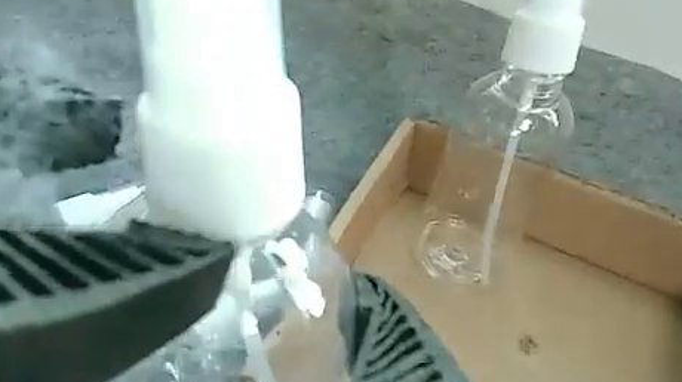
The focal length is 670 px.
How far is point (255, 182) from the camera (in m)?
0.095
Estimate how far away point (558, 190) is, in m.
0.289
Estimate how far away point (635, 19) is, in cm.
40.2
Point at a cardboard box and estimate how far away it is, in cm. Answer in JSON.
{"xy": [581, 348], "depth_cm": 26.8}
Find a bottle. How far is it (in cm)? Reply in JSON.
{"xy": [516, 114], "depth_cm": 23.0}
